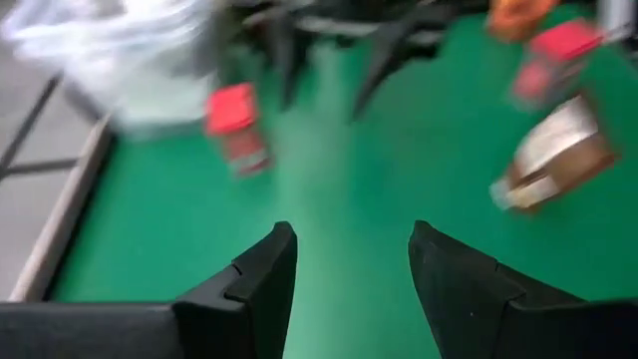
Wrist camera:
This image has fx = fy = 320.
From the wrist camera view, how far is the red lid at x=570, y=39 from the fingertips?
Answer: roughly 41.4 cm
